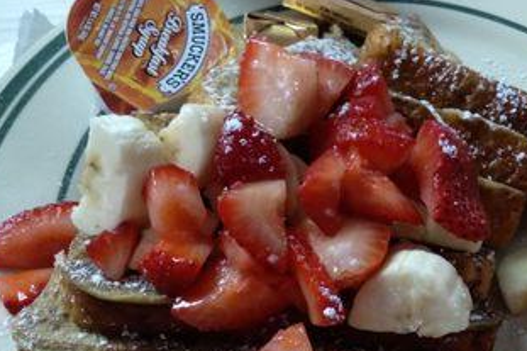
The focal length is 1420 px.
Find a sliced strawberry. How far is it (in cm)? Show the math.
Position in the image: (449, 180)
Opposite edges: (426, 121), (471, 239)
Apparent size = sqrt((471 - 426)^2 + (239 - 121)^2) = 126 px
True size ≈ 3.2 cm
Depth = focal length * true size / apparent size = 1420 * 3.2 / 126 = 36.1 cm
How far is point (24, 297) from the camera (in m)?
0.371
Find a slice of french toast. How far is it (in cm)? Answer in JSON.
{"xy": [517, 112], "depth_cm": 39.4}
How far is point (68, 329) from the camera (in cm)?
36.0
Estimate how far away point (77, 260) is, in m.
0.362
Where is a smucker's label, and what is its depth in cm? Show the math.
Position in the image: (146, 38)
Opposite edges: (68, 36), (232, 39)
Apparent size = sqrt((232 - 68)^2 + (39 - 36)^2) = 164 px
True size ≈ 4.9 cm
Depth = focal length * true size / apparent size = 1420 * 4.9 / 164 = 42.4 cm
